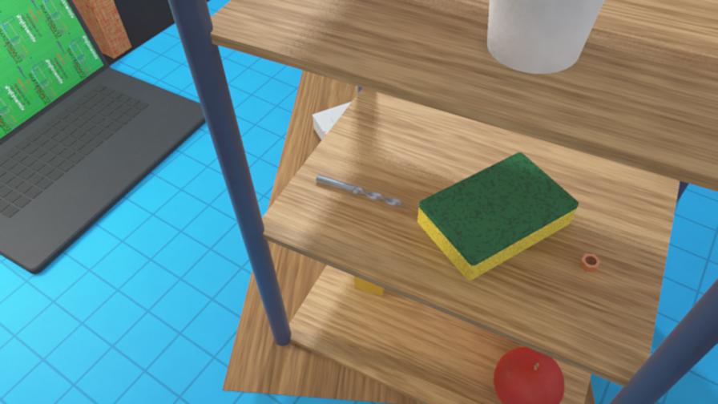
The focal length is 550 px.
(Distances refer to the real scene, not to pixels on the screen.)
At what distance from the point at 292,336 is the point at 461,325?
0.191 meters

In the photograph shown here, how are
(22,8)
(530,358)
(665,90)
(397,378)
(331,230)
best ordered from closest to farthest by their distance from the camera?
(665,90) → (331,230) → (530,358) → (397,378) → (22,8)

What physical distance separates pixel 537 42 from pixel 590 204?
251 mm

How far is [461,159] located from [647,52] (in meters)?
0.234

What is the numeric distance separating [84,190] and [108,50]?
1.479 meters

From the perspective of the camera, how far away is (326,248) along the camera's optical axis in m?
0.459

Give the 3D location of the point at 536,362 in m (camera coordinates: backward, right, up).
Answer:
(-0.529, 0.170, -0.154)

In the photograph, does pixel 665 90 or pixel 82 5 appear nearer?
pixel 665 90

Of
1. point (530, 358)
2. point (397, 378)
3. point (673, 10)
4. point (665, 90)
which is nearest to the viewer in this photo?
point (665, 90)

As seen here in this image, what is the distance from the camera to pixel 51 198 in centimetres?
75.9

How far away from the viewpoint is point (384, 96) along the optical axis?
584 millimetres

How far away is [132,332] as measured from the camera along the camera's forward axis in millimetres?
638

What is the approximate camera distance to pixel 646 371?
352mm

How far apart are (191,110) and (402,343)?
1.660 ft

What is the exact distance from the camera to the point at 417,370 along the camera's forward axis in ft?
1.939

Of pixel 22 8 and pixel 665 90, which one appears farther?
pixel 22 8

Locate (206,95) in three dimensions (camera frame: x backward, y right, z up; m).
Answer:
(-0.351, -0.097, 0.067)

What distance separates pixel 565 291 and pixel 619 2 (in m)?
0.212

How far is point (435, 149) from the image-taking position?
0.531 m

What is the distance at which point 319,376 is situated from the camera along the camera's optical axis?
597mm

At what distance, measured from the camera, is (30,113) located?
857mm

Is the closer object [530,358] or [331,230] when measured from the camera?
[331,230]

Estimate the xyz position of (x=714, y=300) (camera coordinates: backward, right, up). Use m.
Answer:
(-0.281, 0.181, -0.050)
